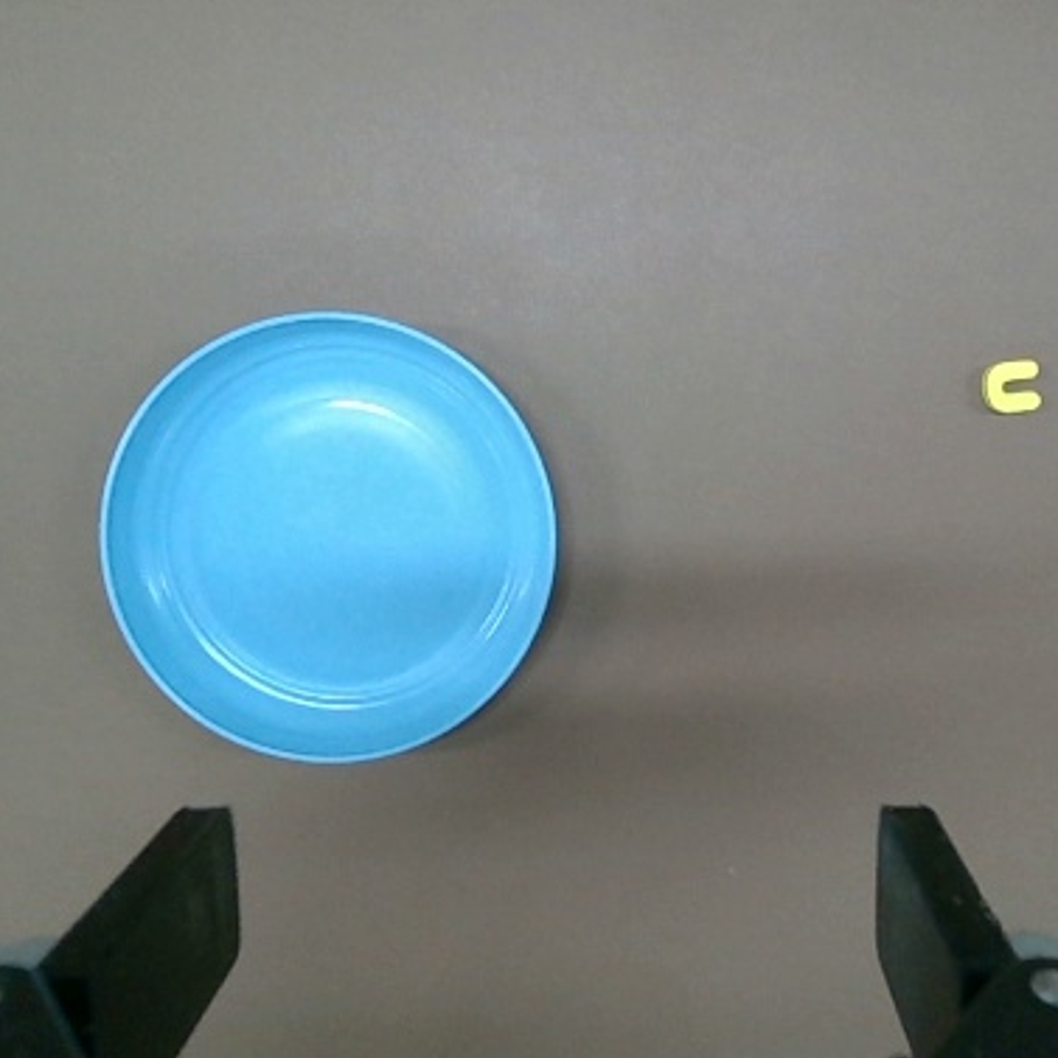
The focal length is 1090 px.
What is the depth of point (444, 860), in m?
0.50
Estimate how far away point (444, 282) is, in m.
0.49
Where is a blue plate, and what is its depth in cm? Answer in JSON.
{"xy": [329, 531], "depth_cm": 49.1}
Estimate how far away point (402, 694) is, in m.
0.49
